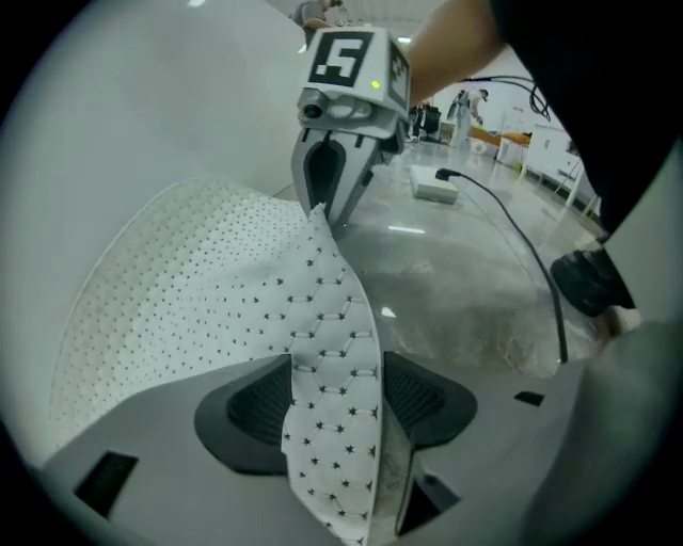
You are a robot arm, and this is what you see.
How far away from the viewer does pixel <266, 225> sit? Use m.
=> Around 0.250 m.
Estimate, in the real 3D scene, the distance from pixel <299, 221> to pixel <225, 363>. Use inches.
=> Around 8.5 in.
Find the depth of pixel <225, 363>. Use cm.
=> Around 12.2 cm.
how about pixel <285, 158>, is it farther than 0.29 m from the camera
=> Yes.
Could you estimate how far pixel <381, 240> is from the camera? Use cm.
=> Around 21.9 cm.
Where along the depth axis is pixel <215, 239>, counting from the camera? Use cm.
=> Around 22.4 cm.
